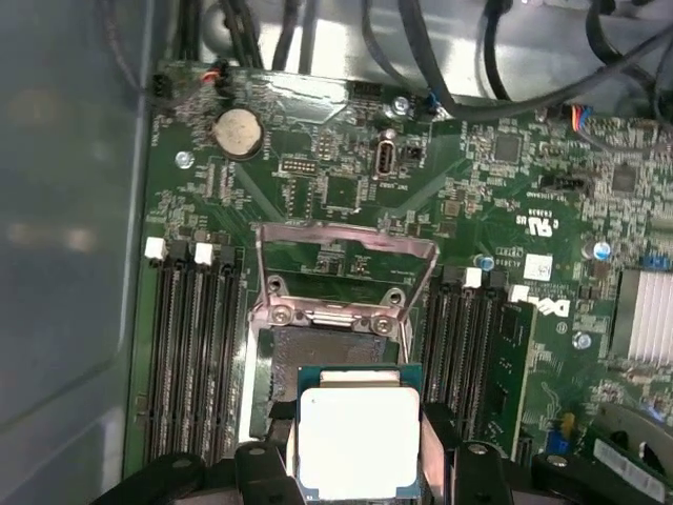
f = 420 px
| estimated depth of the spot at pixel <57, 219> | 13.2 centimetres |
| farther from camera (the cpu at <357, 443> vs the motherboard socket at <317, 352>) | the motherboard socket |
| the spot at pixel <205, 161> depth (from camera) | 19.0 centimetres |
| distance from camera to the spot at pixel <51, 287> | 13.3 centimetres |
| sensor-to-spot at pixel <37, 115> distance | 11.7 centimetres |
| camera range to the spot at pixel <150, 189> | 19.0 centimetres |
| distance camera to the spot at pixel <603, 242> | 18.9 centimetres |
